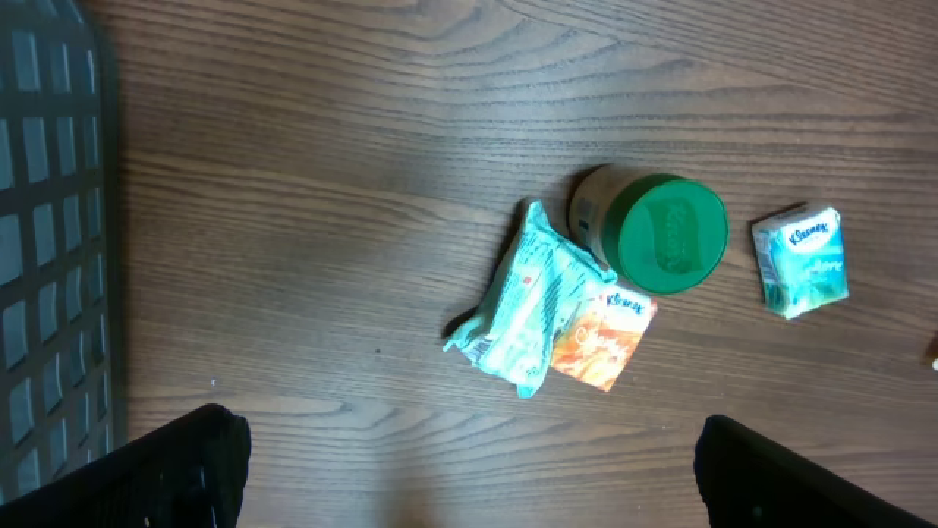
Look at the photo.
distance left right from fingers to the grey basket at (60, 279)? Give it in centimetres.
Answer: Left by 19.1 centimetres.
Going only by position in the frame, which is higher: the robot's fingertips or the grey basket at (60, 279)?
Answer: The grey basket at (60, 279).
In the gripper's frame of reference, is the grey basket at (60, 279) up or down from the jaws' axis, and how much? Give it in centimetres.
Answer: Down by 3.1 centimetres.
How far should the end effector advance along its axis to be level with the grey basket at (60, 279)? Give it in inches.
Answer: 4.9 inches.
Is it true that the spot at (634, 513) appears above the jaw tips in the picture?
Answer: No.
